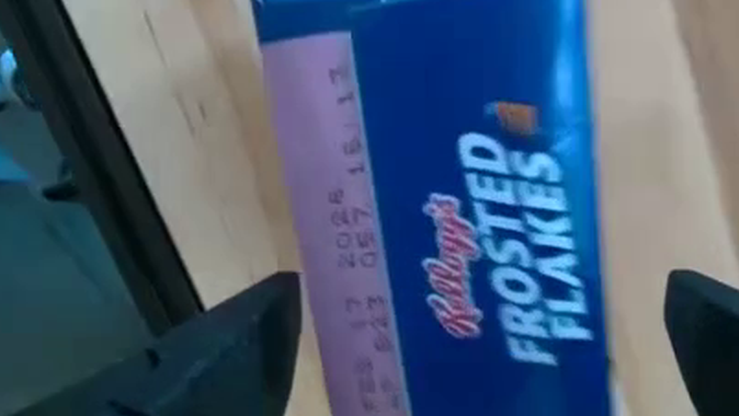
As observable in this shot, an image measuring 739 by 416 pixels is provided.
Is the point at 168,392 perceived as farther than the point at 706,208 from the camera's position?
No

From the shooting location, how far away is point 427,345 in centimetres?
7.8

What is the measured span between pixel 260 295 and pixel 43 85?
0.457 feet

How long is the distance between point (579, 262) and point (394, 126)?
0.028m

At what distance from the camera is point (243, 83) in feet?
0.626

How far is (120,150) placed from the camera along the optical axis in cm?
19.9

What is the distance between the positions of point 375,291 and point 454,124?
0.078 ft

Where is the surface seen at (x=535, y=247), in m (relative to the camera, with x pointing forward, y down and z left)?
(0.071, 0.005, -0.020)

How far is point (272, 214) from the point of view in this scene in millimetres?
201

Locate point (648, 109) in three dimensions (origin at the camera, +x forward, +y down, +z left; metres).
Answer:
(0.182, -0.032, -0.089)

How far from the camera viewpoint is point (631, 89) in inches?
7.14

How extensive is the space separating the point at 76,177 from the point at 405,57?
165 mm

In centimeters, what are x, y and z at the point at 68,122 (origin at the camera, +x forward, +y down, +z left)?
(19.7, -2.7, 9.3)

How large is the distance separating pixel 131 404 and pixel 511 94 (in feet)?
0.171

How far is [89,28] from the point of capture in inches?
7.53

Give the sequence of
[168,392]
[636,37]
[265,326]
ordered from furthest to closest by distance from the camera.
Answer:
[636,37]
[265,326]
[168,392]

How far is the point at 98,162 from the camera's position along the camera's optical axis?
0.201 m

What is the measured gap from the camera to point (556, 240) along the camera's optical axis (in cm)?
7.0

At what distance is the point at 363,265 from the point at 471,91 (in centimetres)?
2.6

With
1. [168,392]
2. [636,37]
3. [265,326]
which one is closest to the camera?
[168,392]

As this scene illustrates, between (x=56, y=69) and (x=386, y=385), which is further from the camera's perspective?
(x=56, y=69)

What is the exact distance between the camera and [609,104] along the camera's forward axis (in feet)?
0.600
